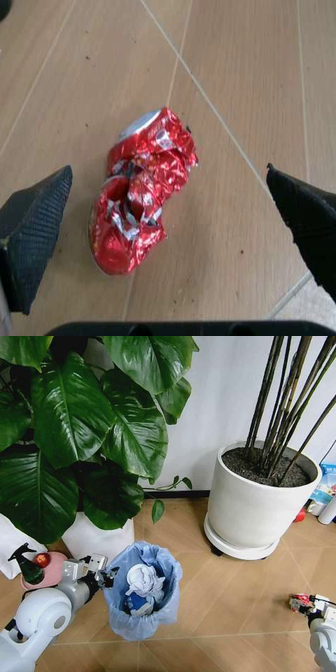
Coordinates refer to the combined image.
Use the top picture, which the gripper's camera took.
Give me the depth of the spot at pixel (293, 45). (in centimetres) Leave out the unit.
31.3

Give me the depth of the spot at pixel (311, 235). (in centimetres) Leave out the unit.
9.7

Give me the depth of the spot at pixel (219, 54). (in centimetres) Leave out the unit.
28.8

Give me the depth of the spot at pixel (83, 281). (in centimetres) Leave out the unit.
17.6

Give me the depth of the spot at pixel (137, 41). (in centimetres) Leave out the unit.
27.6

Give me the depth of the spot at pixel (15, 289). (in centimetres) Leave out the unit.
7.1

the depth at the spot at pixel (32, 31), in centimetres? Leave out the unit.
25.7

